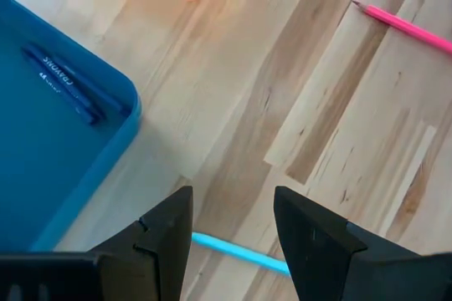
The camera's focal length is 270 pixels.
Q: How far away is the blue pen at [88, 117] from the hand's fingertips, in cm?
A: 17.3
Q: What is the distance that the fingertips are from the light blue stick at [218, 245], in cm?
A: 13.5
